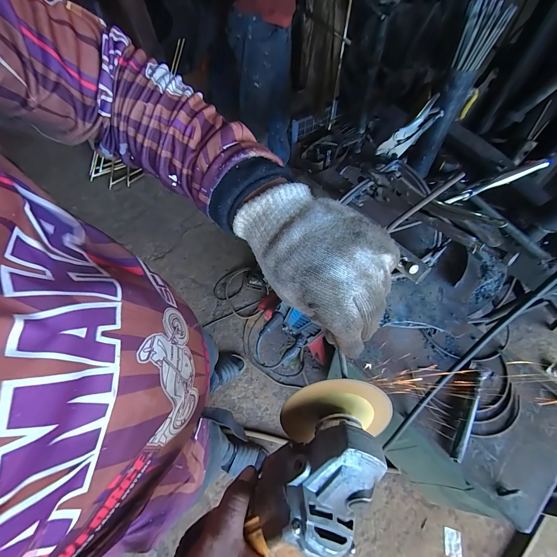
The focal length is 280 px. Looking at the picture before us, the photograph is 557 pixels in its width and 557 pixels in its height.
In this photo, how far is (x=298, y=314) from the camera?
0.888 meters

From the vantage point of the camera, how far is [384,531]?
36.33 inches

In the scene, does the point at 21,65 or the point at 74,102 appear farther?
the point at 74,102

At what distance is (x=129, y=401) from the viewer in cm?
22.3

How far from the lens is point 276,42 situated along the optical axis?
1111 millimetres

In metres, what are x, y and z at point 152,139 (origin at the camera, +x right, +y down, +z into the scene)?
(-0.108, -0.119, 0.240)

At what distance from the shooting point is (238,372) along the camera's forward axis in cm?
117.0

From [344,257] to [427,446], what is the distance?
2.233ft

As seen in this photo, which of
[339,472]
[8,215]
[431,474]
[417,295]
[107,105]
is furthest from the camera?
[431,474]

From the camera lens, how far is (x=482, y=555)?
88.5 cm

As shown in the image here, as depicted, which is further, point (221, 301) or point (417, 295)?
point (221, 301)

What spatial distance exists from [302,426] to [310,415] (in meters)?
0.015

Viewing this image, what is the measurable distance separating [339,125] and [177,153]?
6.809 ft

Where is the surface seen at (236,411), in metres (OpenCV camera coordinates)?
(-0.168, 0.527, 1.112)

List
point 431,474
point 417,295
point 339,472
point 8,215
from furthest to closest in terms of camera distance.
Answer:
point 431,474 > point 417,295 > point 339,472 > point 8,215

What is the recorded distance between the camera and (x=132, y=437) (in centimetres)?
22.2

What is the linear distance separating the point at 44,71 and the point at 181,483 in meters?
0.448

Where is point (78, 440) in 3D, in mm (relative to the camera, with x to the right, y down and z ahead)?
(-137, 111, 192)

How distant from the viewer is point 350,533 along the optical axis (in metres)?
0.206

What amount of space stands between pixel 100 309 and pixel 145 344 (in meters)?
0.048

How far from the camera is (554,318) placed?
4.356ft

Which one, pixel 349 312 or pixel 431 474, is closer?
pixel 349 312

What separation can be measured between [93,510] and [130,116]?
0.316 meters
